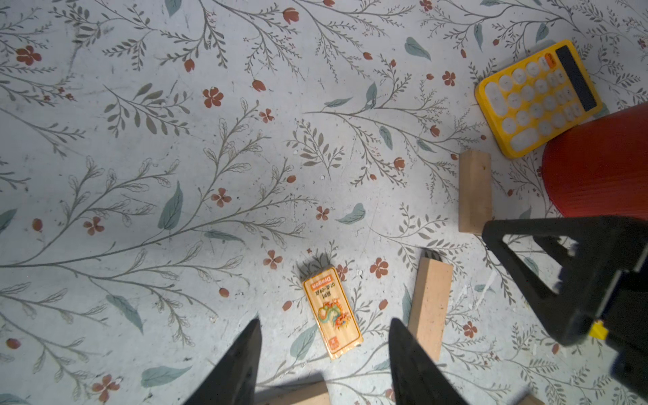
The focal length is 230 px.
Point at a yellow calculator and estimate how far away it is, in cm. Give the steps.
Position in the image: (537, 98)
Edges: (519, 61), (556, 135)
Span in the image = √((556 − 519)² + (135 − 61)²) = 83 px
Real span ≈ 8.5 cm
Depth = focal length × real span / span in the image = 230 × 8.5 / 83 = 23.6 cm
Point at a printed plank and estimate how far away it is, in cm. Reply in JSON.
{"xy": [331, 313], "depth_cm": 17.7}
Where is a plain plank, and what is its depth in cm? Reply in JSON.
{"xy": [429, 307], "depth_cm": 19.2}
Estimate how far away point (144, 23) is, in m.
0.186
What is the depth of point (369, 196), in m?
0.209
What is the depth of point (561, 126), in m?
0.246
